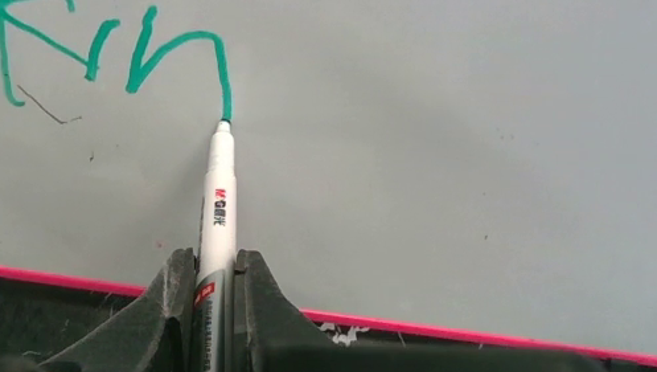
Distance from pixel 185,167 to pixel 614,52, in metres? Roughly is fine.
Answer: approximately 0.14 metres
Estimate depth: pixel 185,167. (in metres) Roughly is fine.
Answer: approximately 0.20 metres
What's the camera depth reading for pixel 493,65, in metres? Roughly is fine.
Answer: approximately 0.19 metres
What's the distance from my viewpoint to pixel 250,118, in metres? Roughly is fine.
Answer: approximately 0.19 metres
